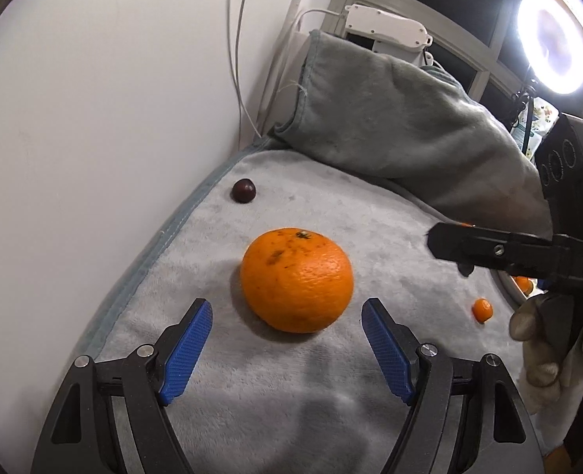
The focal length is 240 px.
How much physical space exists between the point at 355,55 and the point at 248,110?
0.172 metres

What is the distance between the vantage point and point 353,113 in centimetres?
30.5

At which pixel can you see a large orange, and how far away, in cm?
[297, 280], 12.4 cm

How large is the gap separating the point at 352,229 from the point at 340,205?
0.040m

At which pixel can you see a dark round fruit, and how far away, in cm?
(244, 190), 22.6 cm

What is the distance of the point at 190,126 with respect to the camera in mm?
172

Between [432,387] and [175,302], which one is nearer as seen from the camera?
[432,387]

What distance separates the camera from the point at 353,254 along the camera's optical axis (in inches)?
8.82

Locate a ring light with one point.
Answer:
[552,50]

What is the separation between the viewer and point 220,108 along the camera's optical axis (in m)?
0.211

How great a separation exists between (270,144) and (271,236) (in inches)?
8.55

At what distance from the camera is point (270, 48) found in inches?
10.01

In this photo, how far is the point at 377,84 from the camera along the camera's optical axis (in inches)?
10.73

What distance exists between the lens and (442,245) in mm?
101

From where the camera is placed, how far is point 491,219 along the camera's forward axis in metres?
0.346

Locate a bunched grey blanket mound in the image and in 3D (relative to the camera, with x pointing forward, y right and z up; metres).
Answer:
[402,121], at (0.292, 0.159, 0.164)

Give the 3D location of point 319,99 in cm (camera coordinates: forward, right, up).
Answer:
(28.5, 3.8, 18.4)

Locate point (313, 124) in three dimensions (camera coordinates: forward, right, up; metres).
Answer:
(0.301, 0.030, 0.152)

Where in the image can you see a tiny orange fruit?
(482, 309)

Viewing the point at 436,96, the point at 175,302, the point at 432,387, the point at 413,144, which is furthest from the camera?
the point at 413,144

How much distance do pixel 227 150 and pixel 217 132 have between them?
0.164 ft

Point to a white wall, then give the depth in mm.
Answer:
(95, 133), 77 mm

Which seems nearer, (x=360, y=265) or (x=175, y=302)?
(x=175, y=302)
